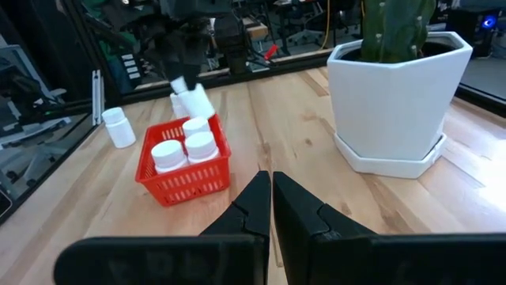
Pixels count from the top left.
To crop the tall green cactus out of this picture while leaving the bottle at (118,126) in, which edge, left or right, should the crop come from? right
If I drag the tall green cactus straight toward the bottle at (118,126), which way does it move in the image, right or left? left
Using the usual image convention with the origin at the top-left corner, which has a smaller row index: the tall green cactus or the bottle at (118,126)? the tall green cactus
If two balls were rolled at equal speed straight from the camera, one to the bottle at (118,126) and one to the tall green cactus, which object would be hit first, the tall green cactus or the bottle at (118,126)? the tall green cactus
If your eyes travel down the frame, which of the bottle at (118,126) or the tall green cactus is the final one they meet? the bottle
